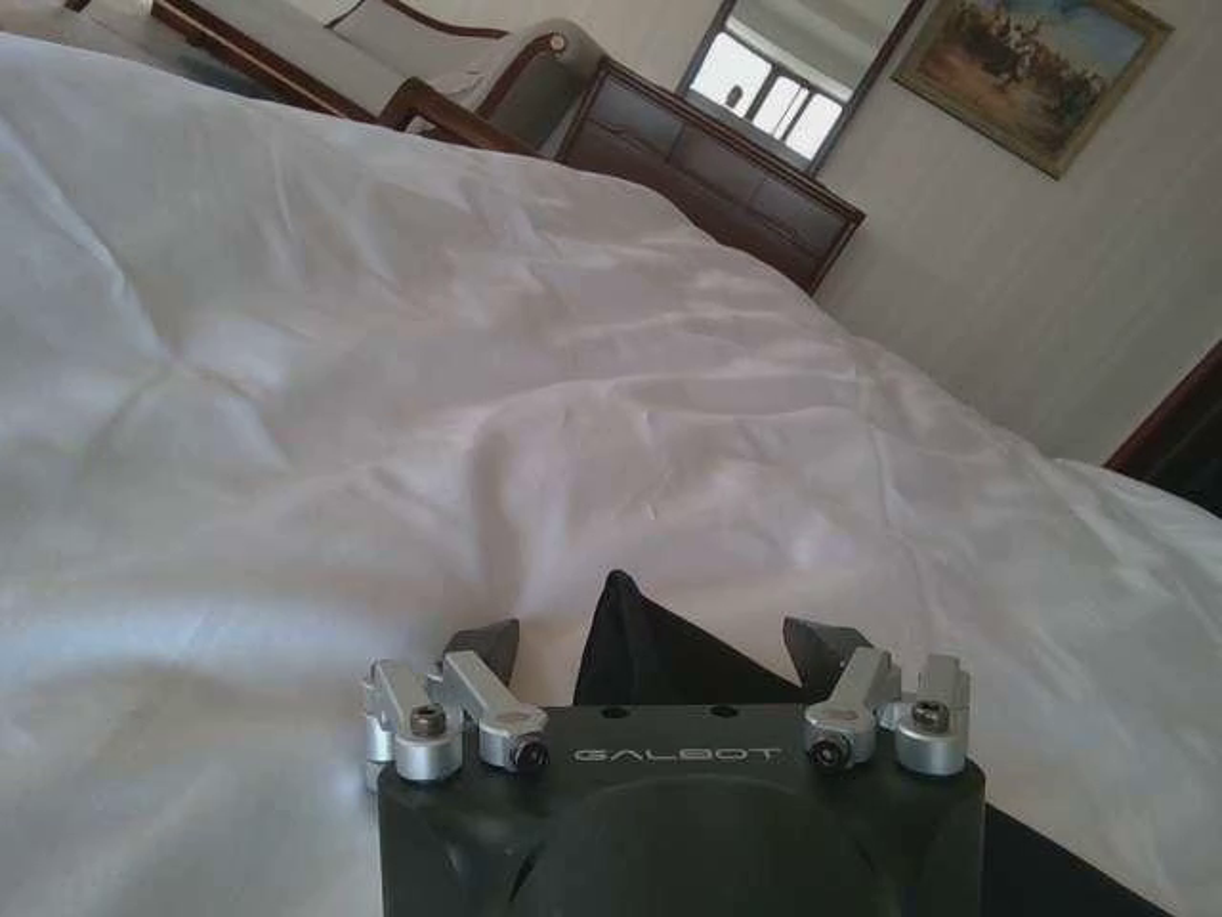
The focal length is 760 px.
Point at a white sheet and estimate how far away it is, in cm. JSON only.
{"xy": [354, 392], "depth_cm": 26.0}
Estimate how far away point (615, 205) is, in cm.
101.8
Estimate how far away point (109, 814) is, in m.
0.114
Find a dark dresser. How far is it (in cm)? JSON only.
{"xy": [634, 132], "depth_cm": 285.6}
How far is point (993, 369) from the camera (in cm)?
331.8
